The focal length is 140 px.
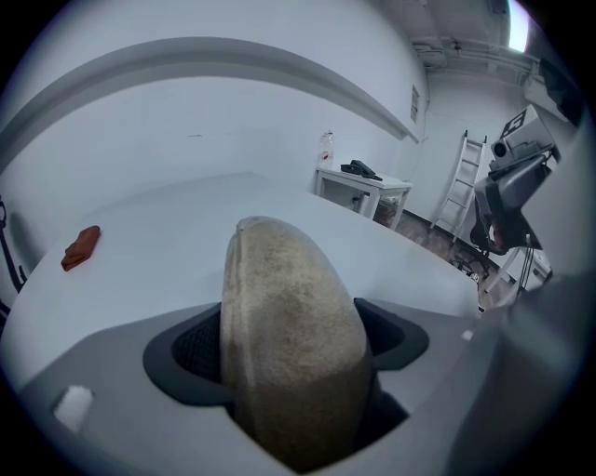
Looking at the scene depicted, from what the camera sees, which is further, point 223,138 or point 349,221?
point 223,138

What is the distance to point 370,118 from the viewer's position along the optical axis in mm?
1074

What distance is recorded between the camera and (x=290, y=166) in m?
0.94

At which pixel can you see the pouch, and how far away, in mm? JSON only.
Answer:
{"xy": [290, 326], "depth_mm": 54}

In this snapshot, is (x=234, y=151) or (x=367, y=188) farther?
(x=367, y=188)

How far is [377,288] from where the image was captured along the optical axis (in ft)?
0.49

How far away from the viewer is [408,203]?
7.801 feet

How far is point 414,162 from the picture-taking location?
1980mm

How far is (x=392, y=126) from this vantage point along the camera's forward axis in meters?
1.32

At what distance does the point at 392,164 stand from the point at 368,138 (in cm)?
84.0

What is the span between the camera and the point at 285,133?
0.79 m

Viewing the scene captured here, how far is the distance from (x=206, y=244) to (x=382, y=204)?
2019 millimetres

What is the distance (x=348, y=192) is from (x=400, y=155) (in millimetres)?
1419

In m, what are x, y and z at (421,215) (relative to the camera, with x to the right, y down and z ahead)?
(2.393, -0.452, 2.209)

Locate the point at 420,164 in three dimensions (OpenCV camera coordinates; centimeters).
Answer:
(227.2, -139.0, 194.8)

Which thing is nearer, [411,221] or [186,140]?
[186,140]

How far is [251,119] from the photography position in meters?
0.64

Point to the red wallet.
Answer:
[80,248]

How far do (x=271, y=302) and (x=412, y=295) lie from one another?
0.588 ft
